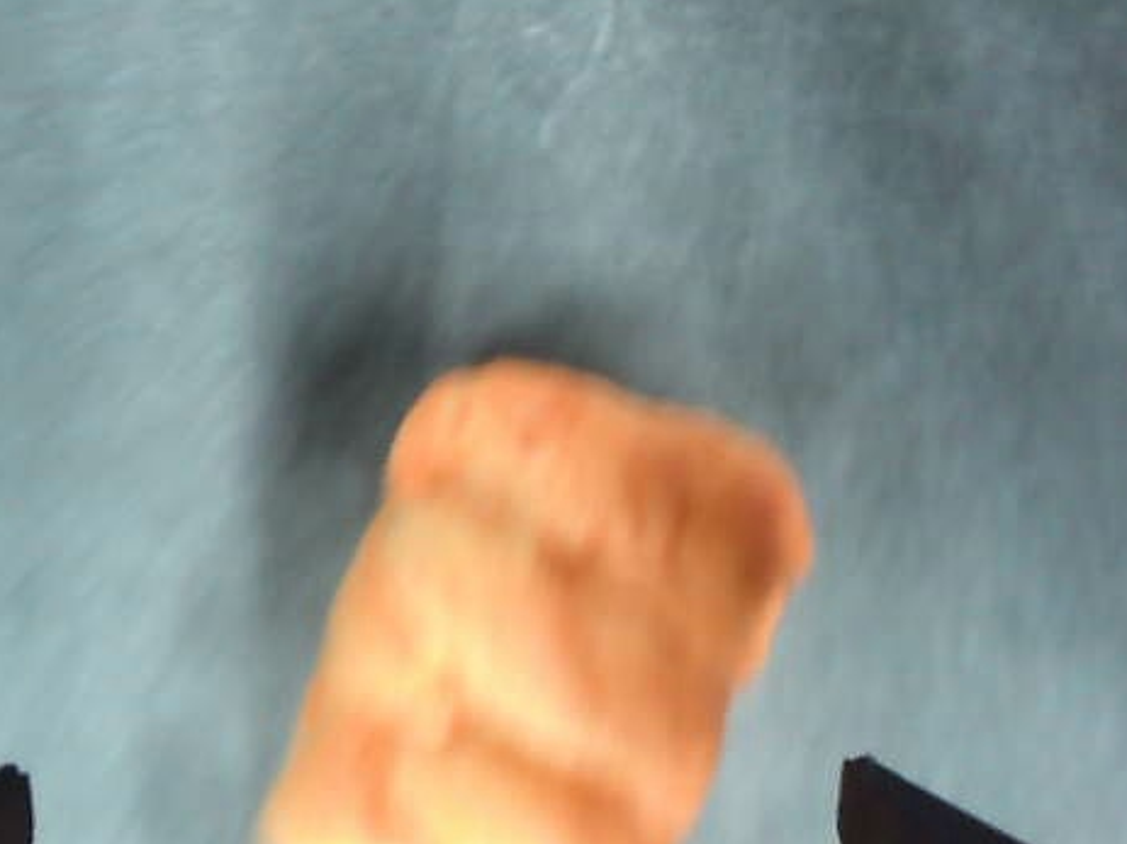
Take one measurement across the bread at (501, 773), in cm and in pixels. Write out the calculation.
Actual size ≈ 5.0 cm
Endpoints: (305, 700), (681, 840)
Apparent size = √((681 - 305)² + (840 - 700)²) = 401 px
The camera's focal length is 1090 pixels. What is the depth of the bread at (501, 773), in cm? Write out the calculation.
Distance from the camera = focal length · actual size / apparent size = 1090 · 5.0 / 401 = 13.6 cm
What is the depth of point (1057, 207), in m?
0.160
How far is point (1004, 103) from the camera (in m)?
0.160
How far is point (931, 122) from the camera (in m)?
0.161
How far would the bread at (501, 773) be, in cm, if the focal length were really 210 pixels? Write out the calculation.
Distance from the camera = focal length · actual size / apparent size = 210 · 5.0 / 401 = 2.6 cm
